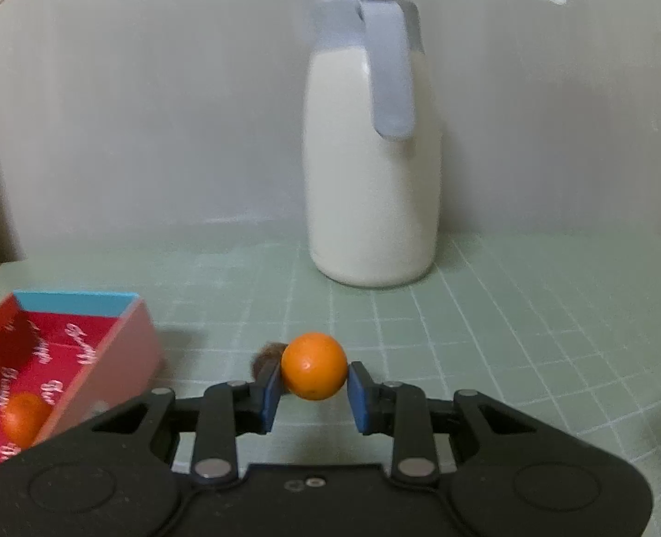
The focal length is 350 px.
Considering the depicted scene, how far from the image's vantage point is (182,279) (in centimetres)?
34.2

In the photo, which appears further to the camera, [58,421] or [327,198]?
[327,198]

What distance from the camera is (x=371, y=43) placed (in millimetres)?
185

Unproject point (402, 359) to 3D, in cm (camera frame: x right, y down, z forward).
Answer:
(5.0, 6.2, 22.9)

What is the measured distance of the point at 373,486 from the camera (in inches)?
2.14

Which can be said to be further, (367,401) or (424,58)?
(424,58)

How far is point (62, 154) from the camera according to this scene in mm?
390

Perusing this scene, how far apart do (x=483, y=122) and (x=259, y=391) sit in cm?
41.3

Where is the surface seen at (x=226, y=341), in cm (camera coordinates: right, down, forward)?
(-8.0, 5.6, 25.3)

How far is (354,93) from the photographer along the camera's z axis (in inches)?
9.06

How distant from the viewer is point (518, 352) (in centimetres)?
22.4

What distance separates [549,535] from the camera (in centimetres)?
3.4

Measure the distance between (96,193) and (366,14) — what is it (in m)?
0.45

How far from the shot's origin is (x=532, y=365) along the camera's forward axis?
0.21m

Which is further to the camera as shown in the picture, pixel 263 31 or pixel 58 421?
pixel 263 31

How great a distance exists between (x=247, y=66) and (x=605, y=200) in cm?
54.8

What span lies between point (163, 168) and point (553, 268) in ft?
1.64
